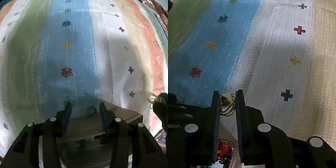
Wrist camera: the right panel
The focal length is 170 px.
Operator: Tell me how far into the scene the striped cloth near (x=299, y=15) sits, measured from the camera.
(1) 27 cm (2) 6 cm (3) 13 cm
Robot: 1
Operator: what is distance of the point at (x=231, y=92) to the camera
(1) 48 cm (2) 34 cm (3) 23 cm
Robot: 3
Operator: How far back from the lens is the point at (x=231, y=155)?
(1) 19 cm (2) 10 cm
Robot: 1
